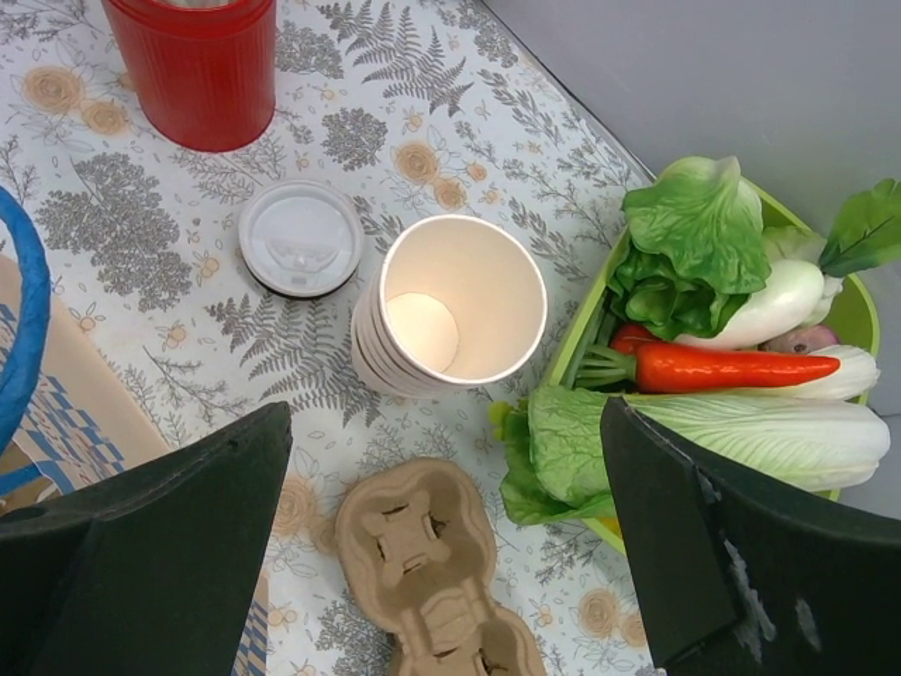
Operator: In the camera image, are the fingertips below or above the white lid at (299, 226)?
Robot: below
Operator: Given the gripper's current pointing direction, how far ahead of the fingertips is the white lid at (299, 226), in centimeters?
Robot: 26.3 cm
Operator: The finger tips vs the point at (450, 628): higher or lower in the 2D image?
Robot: higher
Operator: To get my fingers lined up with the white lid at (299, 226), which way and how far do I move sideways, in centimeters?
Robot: left by 11.7 cm
